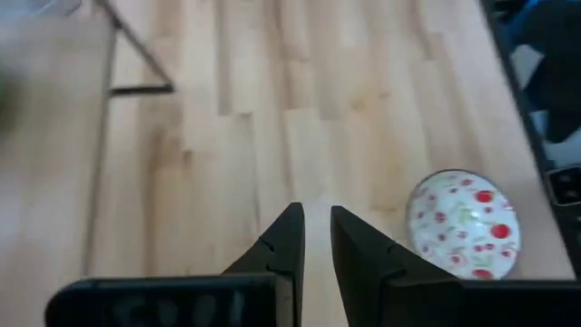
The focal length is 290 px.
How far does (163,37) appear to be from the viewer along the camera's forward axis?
0.43 metres

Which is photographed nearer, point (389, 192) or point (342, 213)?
point (342, 213)

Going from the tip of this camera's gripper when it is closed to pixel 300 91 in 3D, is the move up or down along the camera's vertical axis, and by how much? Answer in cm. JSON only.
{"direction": "up", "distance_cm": 12.3}

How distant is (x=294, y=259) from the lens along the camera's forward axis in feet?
0.22

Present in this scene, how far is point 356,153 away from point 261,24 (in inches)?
9.50

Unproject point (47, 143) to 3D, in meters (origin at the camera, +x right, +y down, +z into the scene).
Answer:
(-0.319, -0.029, 0.378)

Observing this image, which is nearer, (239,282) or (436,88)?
(239,282)

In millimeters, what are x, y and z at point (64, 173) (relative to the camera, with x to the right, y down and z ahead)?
(-289, 8, 368)

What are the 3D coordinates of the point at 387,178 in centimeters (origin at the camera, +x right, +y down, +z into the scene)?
(12.1, 1.5, 37.7)

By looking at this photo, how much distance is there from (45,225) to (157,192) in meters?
0.13

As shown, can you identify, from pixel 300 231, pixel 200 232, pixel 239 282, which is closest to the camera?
pixel 239 282

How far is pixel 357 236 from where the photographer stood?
3.08 inches

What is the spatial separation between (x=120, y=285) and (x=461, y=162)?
428 millimetres

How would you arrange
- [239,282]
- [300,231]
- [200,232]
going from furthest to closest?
[200,232] > [300,231] > [239,282]

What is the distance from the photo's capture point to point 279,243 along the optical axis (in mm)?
73

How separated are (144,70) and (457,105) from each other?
1.457 feet

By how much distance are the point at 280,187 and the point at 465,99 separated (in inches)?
11.39

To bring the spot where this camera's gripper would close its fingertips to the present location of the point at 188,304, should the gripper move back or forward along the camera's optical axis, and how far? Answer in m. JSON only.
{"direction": "back", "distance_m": 0.073}

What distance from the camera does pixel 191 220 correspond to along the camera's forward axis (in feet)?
1.17

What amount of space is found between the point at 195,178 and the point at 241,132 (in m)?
0.08

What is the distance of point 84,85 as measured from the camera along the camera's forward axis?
1.325 feet

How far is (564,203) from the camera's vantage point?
35.2cm

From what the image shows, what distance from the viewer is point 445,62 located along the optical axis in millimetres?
427

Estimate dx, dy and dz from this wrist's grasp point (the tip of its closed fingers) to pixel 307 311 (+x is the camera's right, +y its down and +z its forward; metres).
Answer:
(0.006, 0.145, 0.222)

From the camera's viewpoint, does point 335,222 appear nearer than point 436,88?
Yes

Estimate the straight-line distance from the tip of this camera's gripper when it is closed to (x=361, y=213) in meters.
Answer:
0.27

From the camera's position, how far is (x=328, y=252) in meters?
0.35
